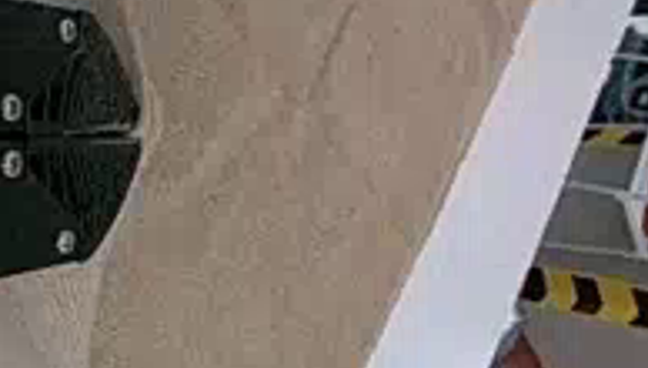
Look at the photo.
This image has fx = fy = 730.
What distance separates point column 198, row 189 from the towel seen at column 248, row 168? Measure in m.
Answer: 0.03 m.
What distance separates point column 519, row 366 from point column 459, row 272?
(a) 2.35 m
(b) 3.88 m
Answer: (a) 2.35 m
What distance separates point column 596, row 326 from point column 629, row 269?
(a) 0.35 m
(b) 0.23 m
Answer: (b) 0.23 m
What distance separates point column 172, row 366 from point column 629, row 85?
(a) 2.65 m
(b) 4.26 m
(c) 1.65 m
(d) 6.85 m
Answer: (a) 2.65 m
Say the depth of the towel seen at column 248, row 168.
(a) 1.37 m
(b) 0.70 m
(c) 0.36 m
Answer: (c) 0.36 m
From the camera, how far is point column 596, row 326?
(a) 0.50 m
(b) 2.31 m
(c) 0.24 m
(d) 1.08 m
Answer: (b) 2.31 m
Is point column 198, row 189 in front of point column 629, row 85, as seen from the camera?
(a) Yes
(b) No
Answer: (a) Yes
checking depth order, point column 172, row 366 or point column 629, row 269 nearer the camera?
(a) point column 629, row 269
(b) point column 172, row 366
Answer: (b) point column 172, row 366
